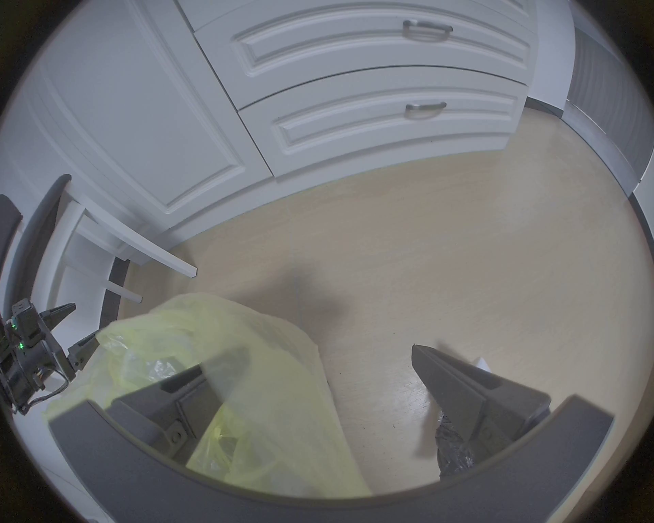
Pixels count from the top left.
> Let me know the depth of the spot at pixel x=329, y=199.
around 17.7in
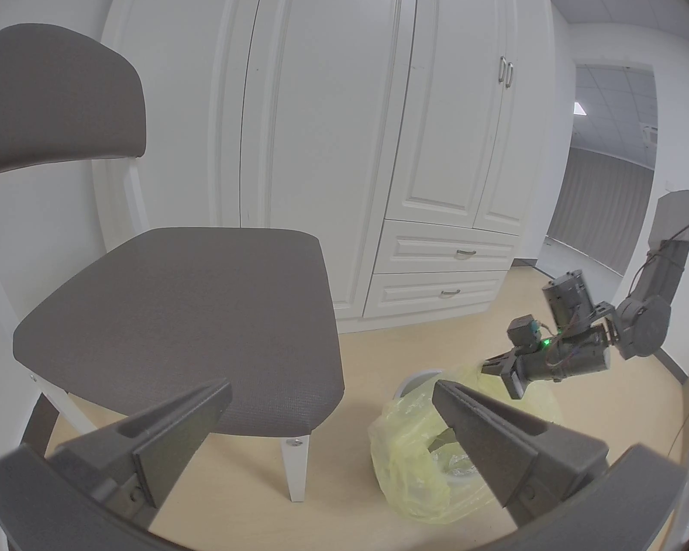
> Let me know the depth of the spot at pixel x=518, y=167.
around 28.4in
